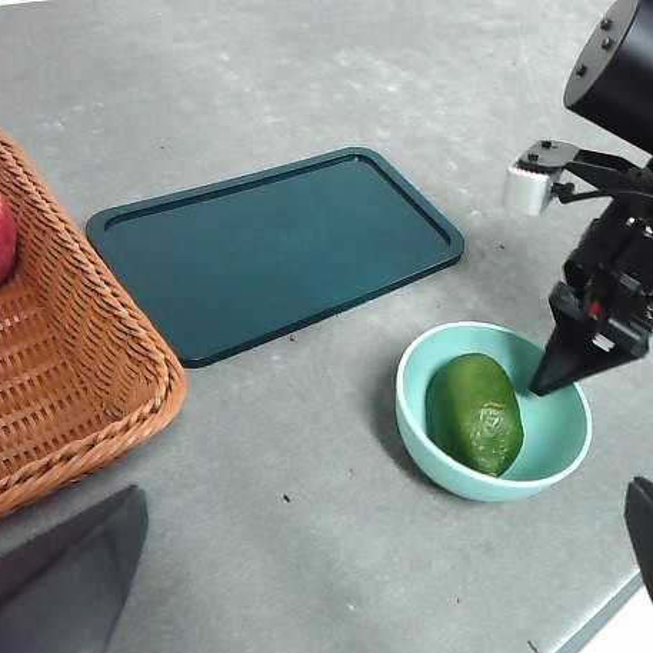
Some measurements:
Input: Going 200 millimeters along the direction the fingers point: short of the dark tray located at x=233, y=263 still?
Output: yes
Input: Depth of the wicker basket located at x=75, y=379 from the viewer? No need to be exact.
Output: 396 millimeters
Input: The teal bowl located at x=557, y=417: still ahead of the fingertips after they advance 100 millimeters in the direction they face?
Output: yes
Input: Could you tell me how far to the left or right the wicker basket is from the fingers? No need to be exact.
Output: left by 192 millimeters
Input: If you want to line up with the teal bowl, is it a left or a right move?
Output: right
Input: From the wrist camera view, is the dark tray on the gripper's left side?
Output: yes
